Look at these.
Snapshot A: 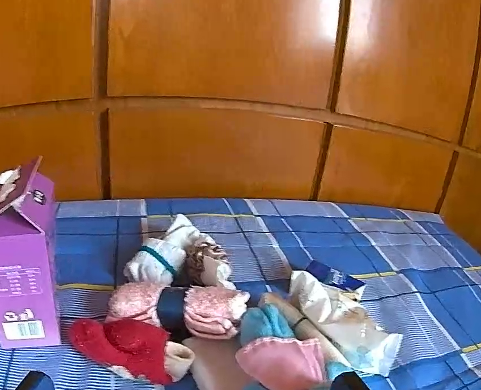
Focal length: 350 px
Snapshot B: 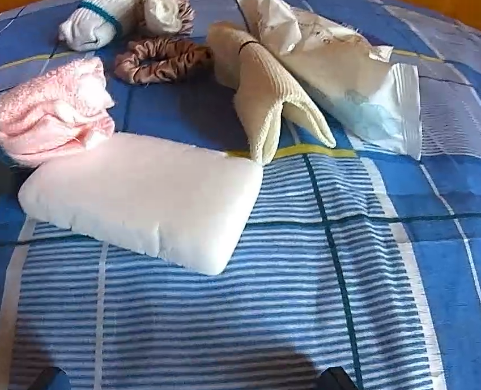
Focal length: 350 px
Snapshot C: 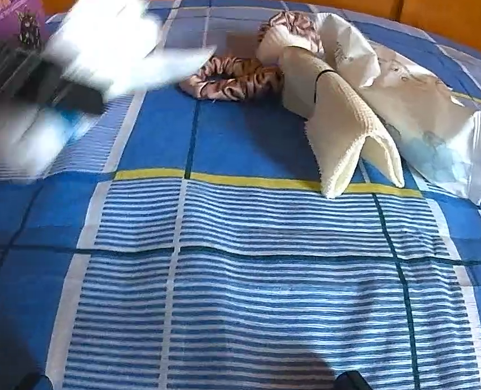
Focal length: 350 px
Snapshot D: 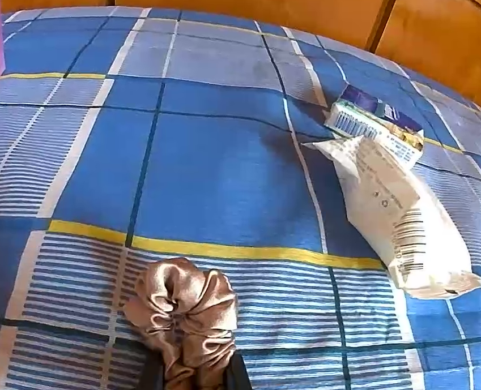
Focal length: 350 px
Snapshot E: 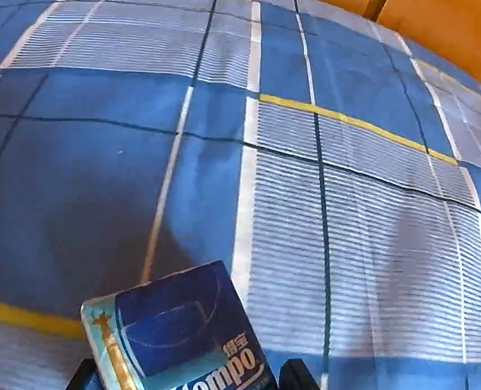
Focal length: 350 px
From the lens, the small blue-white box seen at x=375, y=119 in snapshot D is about 24.2 centimeters away.
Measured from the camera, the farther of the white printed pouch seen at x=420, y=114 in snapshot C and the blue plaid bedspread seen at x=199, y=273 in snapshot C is the white printed pouch.
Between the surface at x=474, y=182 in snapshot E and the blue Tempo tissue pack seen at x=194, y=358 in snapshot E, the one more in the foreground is the blue Tempo tissue pack seen at x=194, y=358 in snapshot E.
